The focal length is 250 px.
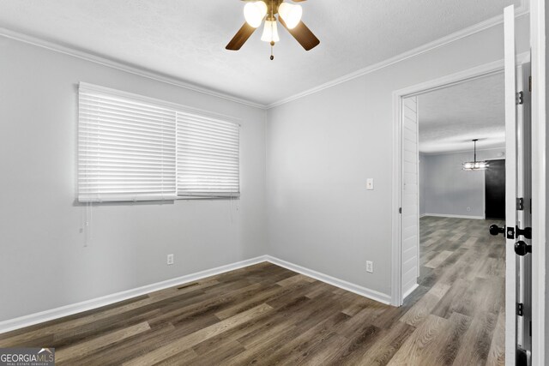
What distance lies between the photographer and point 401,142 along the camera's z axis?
258 centimetres

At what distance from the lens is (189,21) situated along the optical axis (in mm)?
2012

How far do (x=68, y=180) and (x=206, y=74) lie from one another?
182 cm

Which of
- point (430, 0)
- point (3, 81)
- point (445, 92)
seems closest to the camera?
point (430, 0)

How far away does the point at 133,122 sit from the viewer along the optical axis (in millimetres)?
2793

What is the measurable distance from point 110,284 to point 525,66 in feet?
12.5

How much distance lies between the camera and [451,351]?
1873 mm

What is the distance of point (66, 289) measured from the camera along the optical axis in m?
2.39

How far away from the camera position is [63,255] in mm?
2383

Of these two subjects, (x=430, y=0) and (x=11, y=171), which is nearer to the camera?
(x=430, y=0)

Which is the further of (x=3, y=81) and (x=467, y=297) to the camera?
(x=467, y=297)

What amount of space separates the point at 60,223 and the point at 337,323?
9.11 ft

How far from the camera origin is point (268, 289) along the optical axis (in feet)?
9.77

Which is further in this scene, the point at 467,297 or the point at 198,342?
the point at 467,297

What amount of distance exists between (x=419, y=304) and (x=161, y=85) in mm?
3826

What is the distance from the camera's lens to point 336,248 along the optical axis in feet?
10.3

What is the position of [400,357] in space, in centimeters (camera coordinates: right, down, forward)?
(92, 128, 182)

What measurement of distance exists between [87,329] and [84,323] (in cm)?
13

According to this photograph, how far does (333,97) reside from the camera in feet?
10.4

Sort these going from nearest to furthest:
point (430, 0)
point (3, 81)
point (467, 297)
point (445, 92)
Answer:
point (430, 0) < point (3, 81) < point (467, 297) < point (445, 92)

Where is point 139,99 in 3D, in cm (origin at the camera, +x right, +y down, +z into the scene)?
(-154, -95, 282)

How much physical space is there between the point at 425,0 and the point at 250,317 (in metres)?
2.96

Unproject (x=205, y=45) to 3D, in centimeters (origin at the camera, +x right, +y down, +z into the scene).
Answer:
(-65, -130, 235)
